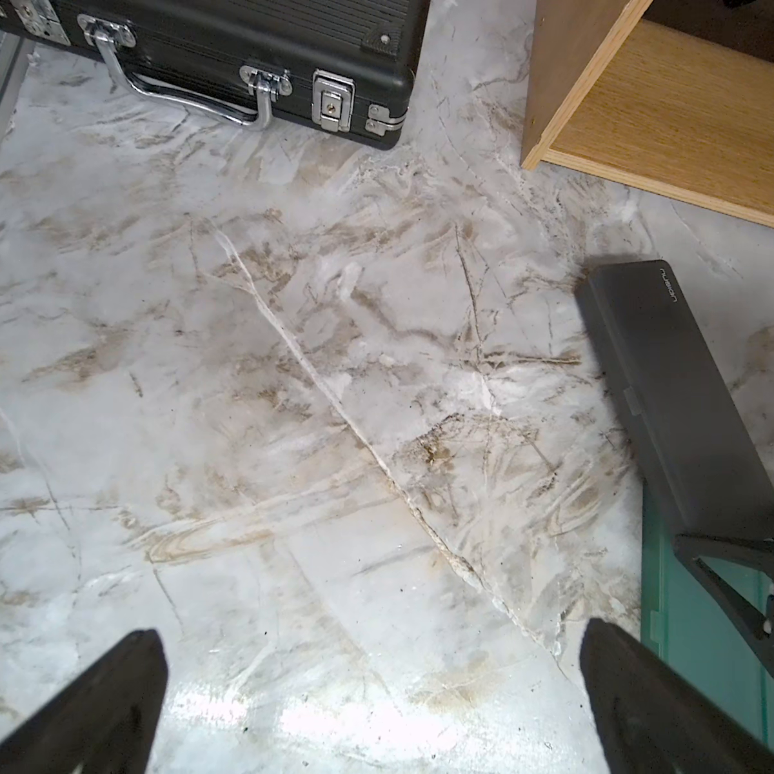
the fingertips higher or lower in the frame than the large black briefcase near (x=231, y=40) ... lower
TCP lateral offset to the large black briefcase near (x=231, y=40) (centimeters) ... left by 9
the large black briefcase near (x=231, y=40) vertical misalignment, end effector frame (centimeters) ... up by 15
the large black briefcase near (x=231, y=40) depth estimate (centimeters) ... 27
